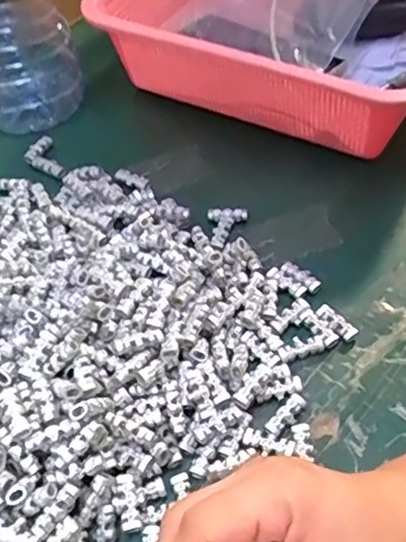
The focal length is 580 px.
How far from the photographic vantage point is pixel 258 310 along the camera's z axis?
37.8 centimetres

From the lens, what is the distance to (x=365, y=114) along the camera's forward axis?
0.427 metres

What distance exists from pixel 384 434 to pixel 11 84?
410 millimetres

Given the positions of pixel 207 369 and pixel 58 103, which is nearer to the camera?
pixel 207 369

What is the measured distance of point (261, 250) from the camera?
43.2cm

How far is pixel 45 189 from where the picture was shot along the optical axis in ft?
1.586

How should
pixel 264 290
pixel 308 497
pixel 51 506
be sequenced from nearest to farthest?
pixel 308 497 → pixel 51 506 → pixel 264 290

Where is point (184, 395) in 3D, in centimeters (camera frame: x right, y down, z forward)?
(-1.1, 7.5, 34.0)

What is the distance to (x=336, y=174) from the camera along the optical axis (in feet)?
1.567

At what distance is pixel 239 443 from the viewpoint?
1.076 ft

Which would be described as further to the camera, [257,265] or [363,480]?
[257,265]

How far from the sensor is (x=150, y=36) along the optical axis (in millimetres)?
479

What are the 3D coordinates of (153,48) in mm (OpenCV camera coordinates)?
(-40, -179, 492)

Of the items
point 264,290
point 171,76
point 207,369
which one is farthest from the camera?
point 171,76

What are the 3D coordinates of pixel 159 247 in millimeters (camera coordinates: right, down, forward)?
(-31, -16, 411)

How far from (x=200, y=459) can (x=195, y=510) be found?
106 mm

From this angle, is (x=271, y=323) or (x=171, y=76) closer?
(x=271, y=323)

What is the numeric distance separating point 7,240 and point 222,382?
0.629 ft

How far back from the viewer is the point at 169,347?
1.135 feet

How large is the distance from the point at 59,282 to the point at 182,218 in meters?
0.109

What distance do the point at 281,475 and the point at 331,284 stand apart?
0.686 ft

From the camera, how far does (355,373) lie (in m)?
0.359

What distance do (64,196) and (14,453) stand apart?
22.7 centimetres
